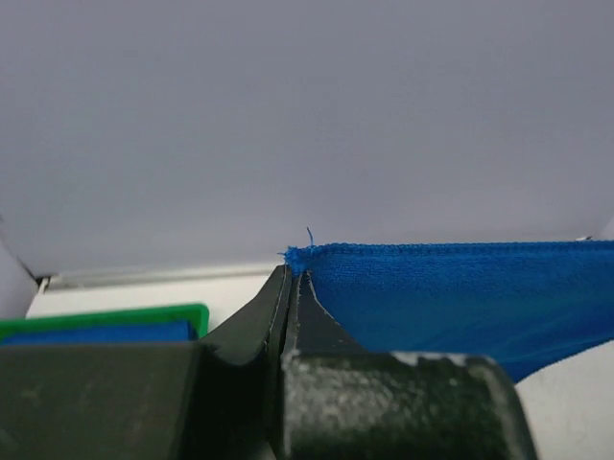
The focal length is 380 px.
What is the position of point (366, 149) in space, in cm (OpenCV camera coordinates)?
(9.7, -13.6, 59.9)

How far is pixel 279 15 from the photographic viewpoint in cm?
44.7

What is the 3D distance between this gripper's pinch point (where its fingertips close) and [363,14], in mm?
423

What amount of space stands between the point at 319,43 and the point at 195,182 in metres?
0.293

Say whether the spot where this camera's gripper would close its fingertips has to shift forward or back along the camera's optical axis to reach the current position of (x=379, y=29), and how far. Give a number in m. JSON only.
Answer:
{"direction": "forward", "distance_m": 0.318}

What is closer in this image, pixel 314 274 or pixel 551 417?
pixel 314 274

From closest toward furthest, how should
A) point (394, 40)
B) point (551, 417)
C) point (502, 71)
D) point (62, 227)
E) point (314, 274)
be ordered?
point (314, 274), point (394, 40), point (502, 71), point (551, 417), point (62, 227)

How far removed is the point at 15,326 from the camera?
60.8 centimetres

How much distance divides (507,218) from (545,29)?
1.200 feet

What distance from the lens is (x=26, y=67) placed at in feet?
1.538

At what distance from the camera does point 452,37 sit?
482 millimetres

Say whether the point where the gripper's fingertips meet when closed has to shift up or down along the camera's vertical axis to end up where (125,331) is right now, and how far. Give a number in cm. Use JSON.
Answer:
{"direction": "down", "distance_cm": 14.3}

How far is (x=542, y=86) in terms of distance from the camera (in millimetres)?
544

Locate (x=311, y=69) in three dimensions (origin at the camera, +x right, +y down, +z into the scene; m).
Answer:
(0.008, -0.219, 0.498)

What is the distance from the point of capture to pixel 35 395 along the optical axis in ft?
0.101

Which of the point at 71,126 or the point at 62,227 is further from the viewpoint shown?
the point at 62,227

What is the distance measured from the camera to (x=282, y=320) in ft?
0.303

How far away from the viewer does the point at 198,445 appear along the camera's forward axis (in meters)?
0.037

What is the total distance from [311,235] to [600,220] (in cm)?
61.0

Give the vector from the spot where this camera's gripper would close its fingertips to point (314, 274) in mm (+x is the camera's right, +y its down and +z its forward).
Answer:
(9, -1, 1)

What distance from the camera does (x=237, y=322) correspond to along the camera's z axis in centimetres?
9.1

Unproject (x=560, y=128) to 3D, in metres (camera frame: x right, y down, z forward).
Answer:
(0.414, -0.171, 0.603)

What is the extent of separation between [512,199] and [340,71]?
43.4 centimetres

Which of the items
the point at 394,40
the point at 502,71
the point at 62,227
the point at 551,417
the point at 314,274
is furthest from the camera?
the point at 62,227

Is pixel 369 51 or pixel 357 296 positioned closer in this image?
pixel 357 296

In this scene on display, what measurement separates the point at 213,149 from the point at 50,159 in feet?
0.815

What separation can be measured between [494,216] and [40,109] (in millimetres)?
783
